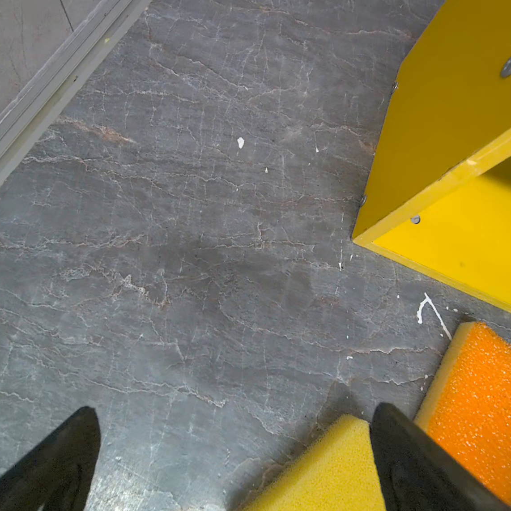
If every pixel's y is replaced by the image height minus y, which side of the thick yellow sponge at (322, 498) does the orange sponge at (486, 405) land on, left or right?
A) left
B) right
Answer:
B)
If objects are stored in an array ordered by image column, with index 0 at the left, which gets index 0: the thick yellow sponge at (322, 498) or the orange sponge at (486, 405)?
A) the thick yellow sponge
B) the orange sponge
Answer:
A)
